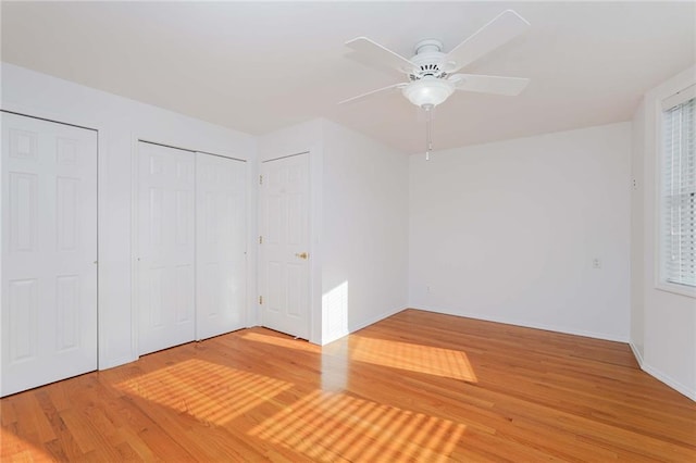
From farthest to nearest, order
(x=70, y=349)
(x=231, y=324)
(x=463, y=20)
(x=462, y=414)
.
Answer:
(x=231, y=324) → (x=70, y=349) → (x=462, y=414) → (x=463, y=20)

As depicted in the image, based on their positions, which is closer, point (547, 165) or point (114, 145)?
point (114, 145)

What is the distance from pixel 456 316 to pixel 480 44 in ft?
12.9

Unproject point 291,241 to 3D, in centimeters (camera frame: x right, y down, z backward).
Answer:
(-67, 12, -381)

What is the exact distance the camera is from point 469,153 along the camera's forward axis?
15.3ft

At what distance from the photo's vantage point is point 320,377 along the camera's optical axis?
2.75 meters

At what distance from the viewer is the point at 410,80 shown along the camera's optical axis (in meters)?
2.13

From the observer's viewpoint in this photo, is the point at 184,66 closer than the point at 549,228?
Yes

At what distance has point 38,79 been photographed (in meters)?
2.53

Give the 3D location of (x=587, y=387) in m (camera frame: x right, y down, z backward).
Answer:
(1.94, 1.26, -2.59)

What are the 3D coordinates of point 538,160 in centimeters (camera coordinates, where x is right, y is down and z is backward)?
(247, -92, -414)

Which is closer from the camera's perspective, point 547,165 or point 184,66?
point 184,66

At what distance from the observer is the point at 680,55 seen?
229 cm

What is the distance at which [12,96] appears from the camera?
242cm

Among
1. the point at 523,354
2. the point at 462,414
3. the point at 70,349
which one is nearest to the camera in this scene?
the point at 462,414

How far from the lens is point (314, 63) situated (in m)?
2.33

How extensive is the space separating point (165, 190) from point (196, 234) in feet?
1.85

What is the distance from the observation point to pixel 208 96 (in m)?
2.94

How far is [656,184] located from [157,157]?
4689mm

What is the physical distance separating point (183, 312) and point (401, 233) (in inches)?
126

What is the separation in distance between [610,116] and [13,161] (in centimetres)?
553

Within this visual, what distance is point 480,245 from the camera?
460 cm

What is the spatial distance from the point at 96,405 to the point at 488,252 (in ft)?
14.8
